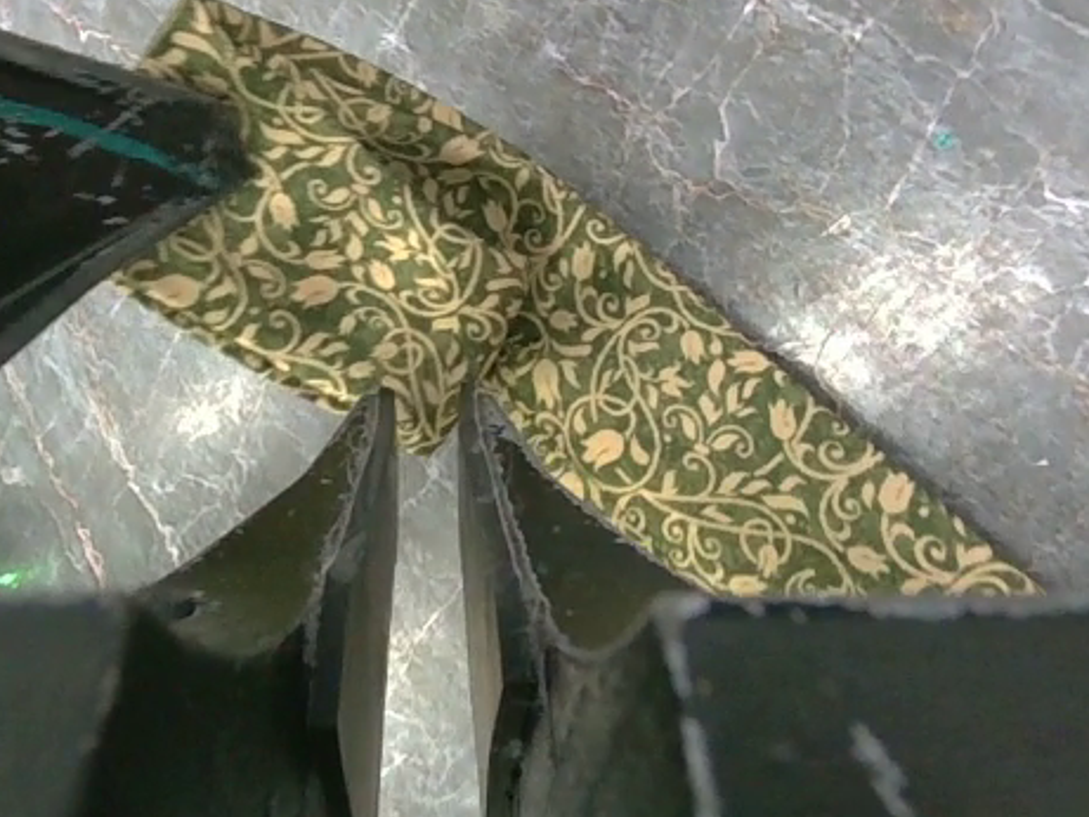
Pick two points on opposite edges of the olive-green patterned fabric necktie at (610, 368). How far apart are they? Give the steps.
Physical span ≈ 12.0 cm
Endpoints: (251, 186), (1032, 583)
Span in pixels = √((1032 - 251)² + (583 - 186)²) = 876 px
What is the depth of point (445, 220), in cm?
16.1
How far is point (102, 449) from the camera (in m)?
0.254
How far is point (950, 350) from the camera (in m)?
0.145
